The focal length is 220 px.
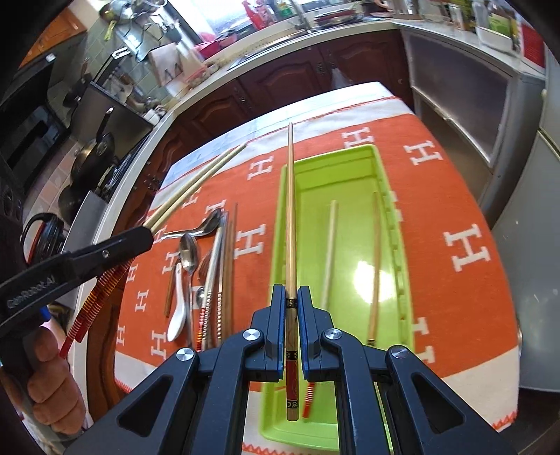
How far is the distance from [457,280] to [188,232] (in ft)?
1.283

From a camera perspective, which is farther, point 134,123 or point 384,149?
point 134,123

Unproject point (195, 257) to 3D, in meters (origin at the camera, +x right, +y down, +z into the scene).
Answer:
(-0.148, 0.027, 0.312)

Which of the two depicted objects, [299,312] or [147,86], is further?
[147,86]

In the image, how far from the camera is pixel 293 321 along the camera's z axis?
0.356 ft

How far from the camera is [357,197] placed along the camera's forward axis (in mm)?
252

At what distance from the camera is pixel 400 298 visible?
0.172 m

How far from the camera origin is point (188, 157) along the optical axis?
1.895ft

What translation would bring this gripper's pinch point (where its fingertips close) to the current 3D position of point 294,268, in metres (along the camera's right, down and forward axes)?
(0.002, -0.019, 0.002)

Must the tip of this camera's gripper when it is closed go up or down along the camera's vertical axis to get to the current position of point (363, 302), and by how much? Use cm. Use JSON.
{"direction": "down", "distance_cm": 2.4}

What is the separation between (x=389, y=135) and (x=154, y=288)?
48.9cm

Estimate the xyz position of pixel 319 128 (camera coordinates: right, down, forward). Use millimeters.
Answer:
(54, -206, 358)

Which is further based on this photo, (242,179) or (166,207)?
(242,179)

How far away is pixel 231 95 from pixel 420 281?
3.249ft

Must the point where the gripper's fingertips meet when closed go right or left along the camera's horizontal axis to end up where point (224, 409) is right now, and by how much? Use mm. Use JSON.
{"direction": "left", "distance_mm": 19}

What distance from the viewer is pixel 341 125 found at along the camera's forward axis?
13.31 inches

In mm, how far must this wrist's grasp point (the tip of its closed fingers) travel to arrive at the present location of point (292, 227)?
47

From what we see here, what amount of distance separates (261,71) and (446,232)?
35.98 inches

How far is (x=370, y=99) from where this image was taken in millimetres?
356

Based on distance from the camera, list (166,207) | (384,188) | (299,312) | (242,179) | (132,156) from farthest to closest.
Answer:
(132,156) → (242,179) → (384,188) → (166,207) → (299,312)

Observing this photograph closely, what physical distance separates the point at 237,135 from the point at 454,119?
71.3 centimetres

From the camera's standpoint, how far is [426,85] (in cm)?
55.3

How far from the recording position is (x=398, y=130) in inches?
11.10

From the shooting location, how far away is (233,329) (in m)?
0.237

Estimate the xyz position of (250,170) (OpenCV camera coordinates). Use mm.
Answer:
(-72, -126, 375)

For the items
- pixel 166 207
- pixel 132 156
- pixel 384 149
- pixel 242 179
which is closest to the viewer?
pixel 166 207

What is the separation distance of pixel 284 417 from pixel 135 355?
0.324 meters
